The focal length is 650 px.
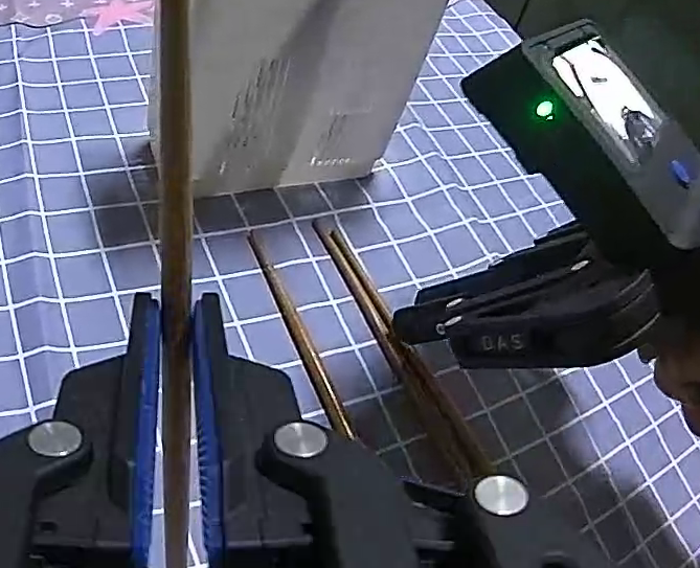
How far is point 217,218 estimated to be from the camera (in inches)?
13.42

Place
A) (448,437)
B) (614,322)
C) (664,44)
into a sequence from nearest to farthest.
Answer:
(614,322), (448,437), (664,44)

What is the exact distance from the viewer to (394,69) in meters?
0.319

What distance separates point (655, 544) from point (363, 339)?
0.205 meters

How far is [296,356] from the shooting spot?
0.310m

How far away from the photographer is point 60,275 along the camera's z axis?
0.292m

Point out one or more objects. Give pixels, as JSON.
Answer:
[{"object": "upright chopstick", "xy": [176, 121]}]

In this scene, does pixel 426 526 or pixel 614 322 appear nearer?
pixel 426 526

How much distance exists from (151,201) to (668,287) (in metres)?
0.261

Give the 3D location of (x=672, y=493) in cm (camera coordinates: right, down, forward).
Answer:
(19.1, 12.5, 32.5)

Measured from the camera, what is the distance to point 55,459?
71 millimetres

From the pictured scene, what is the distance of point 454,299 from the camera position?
28.2 cm

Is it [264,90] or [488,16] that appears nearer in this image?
[264,90]

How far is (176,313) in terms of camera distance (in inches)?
4.56

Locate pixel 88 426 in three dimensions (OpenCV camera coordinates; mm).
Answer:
(-34, 20, 81)

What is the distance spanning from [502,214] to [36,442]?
1.215 ft

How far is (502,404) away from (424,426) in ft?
0.159

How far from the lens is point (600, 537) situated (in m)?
0.299
